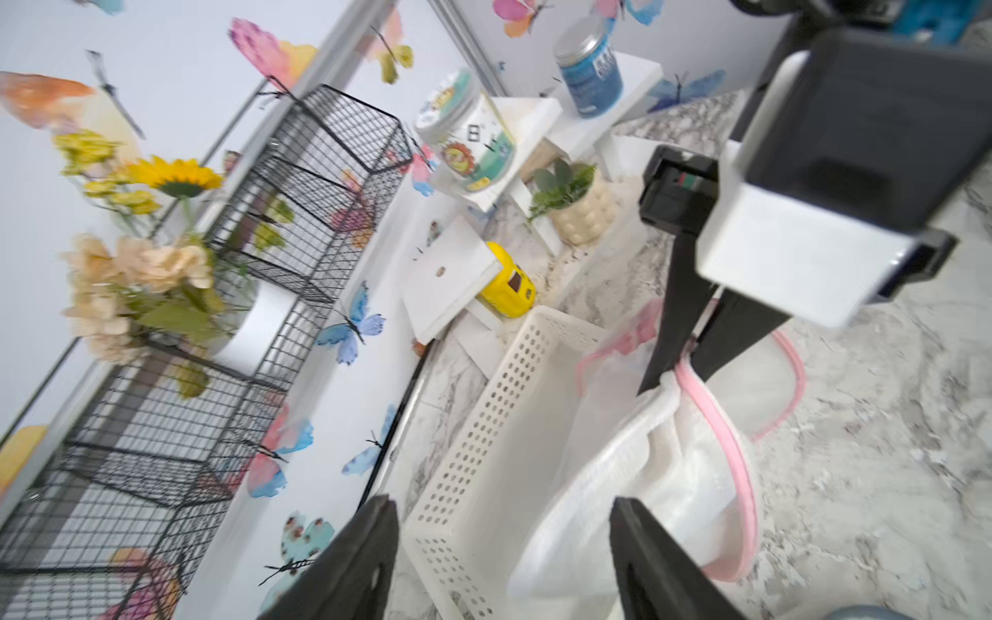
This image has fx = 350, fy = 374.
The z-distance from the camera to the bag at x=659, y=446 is 14.6 centimetres.
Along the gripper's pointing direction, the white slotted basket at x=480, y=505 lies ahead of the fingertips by 25.6 centimetres.
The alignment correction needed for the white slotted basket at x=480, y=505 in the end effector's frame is 2.7 centimetres left and 34.6 centimetres down.
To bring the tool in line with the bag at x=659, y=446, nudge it right.
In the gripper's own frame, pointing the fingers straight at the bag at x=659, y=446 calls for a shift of 6.6 centimetres right and 2.3 centimetres down.
